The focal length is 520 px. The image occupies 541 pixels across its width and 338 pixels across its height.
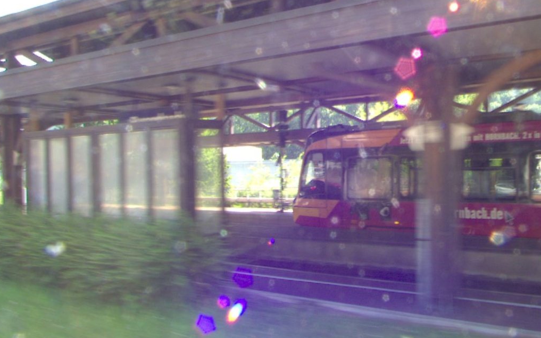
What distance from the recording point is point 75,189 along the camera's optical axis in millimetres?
8688

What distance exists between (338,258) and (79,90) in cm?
732

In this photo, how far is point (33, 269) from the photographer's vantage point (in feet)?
23.1

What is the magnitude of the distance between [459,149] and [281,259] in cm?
748

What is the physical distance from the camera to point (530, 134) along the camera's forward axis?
1280 centimetres

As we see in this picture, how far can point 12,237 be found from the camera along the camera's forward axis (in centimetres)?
734

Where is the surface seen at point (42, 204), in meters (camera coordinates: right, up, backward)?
(-3.21, -0.49, -7.75)

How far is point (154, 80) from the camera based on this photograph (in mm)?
7815

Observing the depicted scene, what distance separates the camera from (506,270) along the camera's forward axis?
10665 millimetres

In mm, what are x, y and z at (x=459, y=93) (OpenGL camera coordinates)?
(2406, 919, -6450)

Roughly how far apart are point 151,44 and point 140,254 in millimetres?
2658

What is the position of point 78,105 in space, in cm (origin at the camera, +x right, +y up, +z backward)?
(-377, 121, -1079)

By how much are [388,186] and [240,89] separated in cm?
773

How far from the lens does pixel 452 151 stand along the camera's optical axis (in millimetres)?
6428

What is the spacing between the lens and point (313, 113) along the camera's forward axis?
905 inches

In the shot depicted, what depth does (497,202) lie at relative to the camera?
43.4 ft

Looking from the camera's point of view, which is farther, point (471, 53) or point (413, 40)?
point (471, 53)

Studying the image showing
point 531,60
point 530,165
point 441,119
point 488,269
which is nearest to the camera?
point 531,60

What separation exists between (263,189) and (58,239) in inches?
846

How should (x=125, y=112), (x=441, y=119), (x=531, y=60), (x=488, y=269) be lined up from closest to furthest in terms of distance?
(x=531, y=60) < (x=441, y=119) < (x=125, y=112) < (x=488, y=269)

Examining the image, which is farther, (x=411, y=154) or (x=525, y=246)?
(x=411, y=154)

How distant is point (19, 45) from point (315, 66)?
8298mm

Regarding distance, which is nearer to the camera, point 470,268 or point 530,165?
point 470,268
